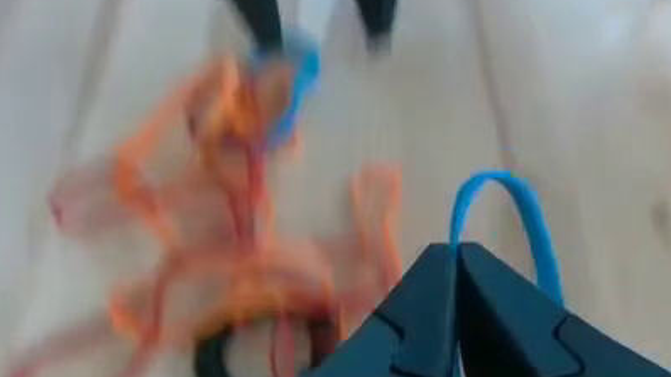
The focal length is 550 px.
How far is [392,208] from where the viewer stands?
23.3 cm

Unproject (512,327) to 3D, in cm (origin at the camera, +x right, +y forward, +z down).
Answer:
(2.3, 6.9, 1.8)

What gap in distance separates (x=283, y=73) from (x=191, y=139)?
0.053m

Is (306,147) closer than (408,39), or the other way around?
(306,147)

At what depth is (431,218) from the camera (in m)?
0.231

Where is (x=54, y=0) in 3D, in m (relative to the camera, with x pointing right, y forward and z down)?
(-0.135, 0.287, -0.092)

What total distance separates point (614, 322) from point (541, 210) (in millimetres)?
55

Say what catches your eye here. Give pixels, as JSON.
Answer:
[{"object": "thin blue rubber band", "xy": [509, 225]}]

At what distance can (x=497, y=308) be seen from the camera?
7.5 cm

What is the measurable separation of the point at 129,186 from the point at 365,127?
10.2 cm

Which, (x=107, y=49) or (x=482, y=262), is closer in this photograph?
(x=482, y=262)

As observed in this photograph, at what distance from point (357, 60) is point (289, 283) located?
12.1 centimetres

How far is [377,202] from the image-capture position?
9.22 inches

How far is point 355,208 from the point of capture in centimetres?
23.2

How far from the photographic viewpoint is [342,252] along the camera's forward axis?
221 mm

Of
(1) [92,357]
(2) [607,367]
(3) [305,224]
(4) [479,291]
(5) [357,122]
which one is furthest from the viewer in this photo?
(5) [357,122]

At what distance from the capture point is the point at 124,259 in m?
0.218

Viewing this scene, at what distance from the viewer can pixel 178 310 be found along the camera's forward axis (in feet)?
0.684
